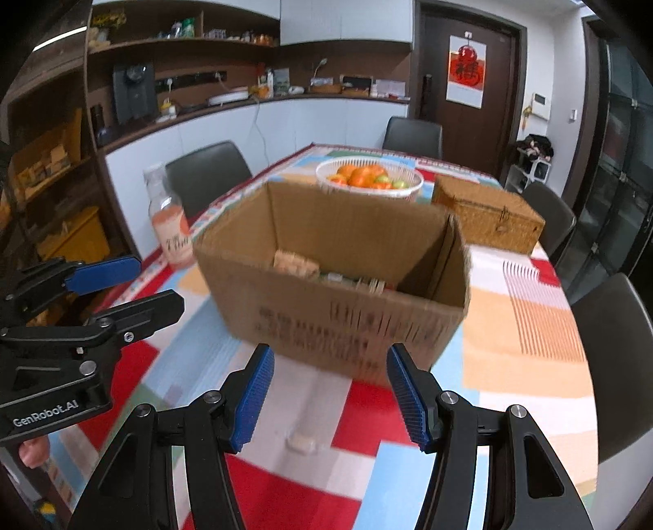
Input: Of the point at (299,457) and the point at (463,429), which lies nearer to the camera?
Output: the point at (463,429)
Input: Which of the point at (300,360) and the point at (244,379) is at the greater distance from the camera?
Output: the point at (300,360)
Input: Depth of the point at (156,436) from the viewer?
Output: approximately 5.0 cm
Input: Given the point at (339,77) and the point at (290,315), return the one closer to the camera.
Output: the point at (290,315)
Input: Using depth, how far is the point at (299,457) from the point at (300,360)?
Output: approximately 11.1 cm
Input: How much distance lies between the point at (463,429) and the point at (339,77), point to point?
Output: approximately 236.2 cm
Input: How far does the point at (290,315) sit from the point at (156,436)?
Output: approximately 16.2 cm
